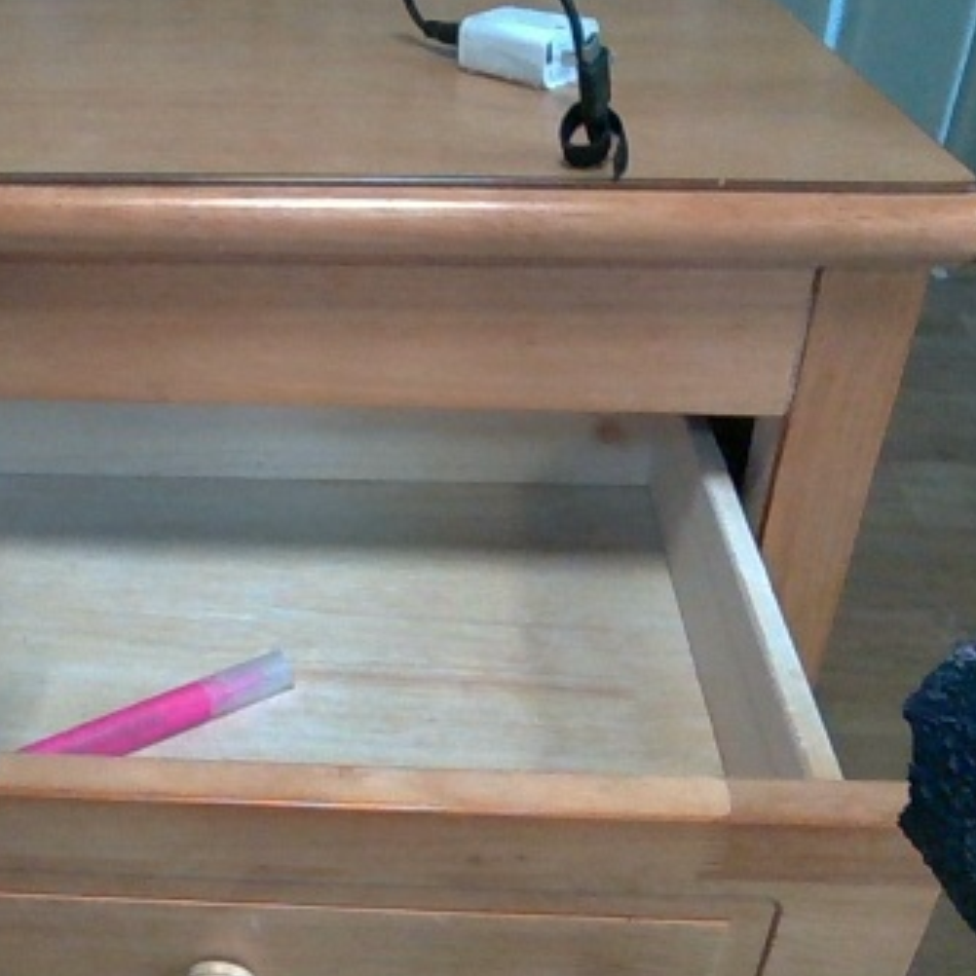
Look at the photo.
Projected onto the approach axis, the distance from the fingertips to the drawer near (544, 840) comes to 11.7 centimeters.
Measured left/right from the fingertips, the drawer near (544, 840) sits 4.1 centimeters to the right.
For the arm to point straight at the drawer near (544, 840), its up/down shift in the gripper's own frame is 16.4 centimeters down.
